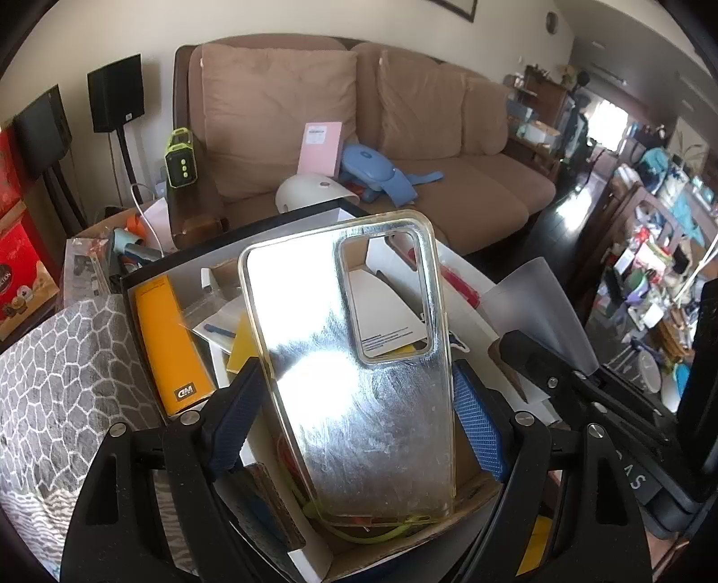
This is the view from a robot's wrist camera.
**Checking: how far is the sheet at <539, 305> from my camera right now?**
0.120 m

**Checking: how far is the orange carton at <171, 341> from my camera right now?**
0.163 m

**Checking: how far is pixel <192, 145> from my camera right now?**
0.419 m

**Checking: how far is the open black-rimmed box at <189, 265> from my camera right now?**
0.229 m

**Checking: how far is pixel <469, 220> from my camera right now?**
0.847 m

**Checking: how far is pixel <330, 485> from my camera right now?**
0.107 m

